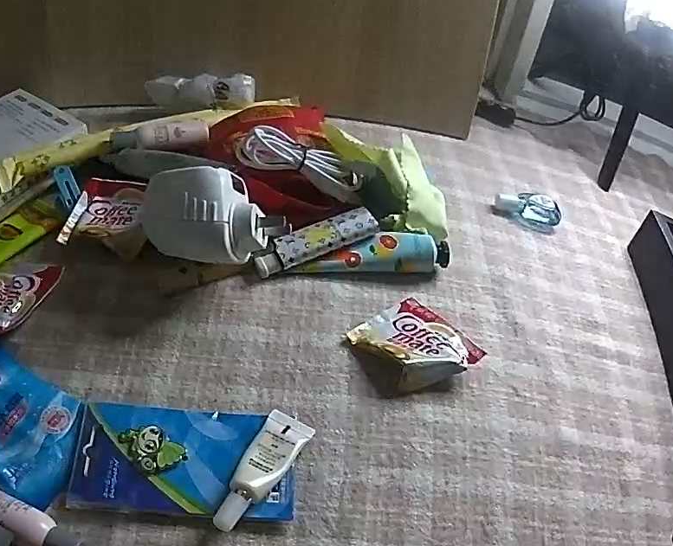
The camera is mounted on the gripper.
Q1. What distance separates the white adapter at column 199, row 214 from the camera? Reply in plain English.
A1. Its depth is about 267 mm.

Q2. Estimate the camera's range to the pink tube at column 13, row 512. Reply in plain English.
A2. Somewhere near 184 mm.

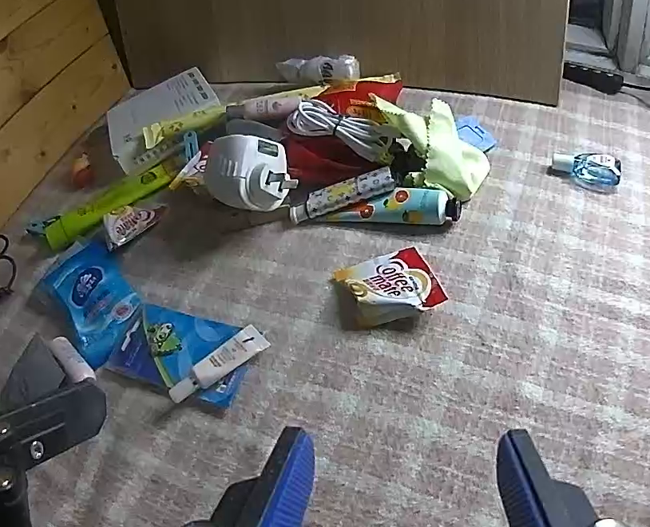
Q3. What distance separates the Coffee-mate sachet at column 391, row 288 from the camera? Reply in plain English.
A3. Its depth is about 297 mm.

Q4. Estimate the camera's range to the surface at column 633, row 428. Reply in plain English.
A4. Somewhere near 215 mm.

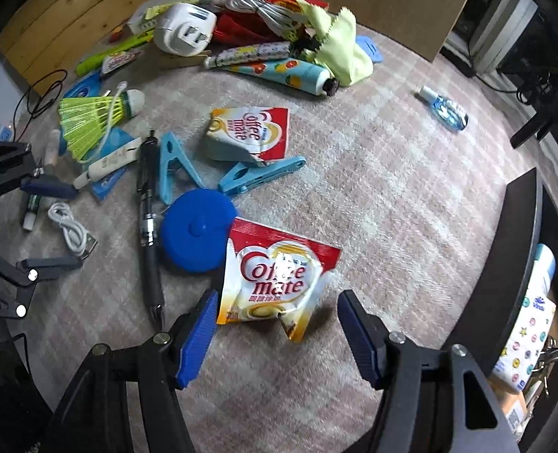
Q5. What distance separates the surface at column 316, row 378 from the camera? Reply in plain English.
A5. Its depth is about 115 mm.

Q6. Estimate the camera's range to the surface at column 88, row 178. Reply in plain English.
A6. Somewhere near 133 mm.

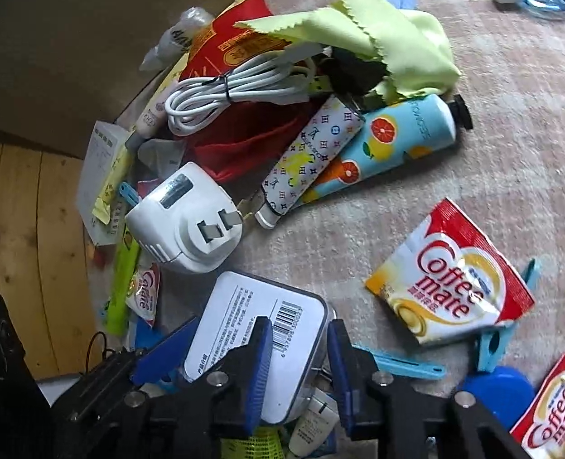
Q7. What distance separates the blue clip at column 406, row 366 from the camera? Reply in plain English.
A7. Its depth is about 109 mm.

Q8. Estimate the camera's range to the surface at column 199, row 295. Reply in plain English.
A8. Somewhere near 200 mm.

